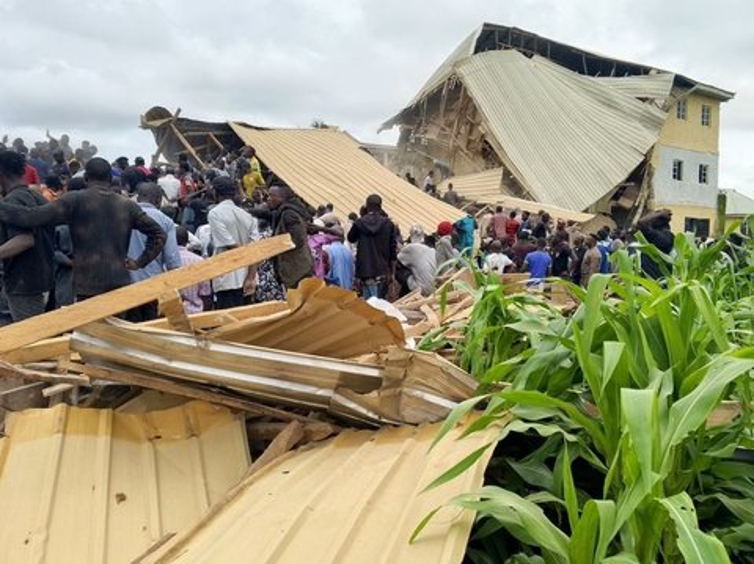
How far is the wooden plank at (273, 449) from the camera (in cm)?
211.1
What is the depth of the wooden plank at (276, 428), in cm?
223.4
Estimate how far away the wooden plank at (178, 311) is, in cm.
217.8
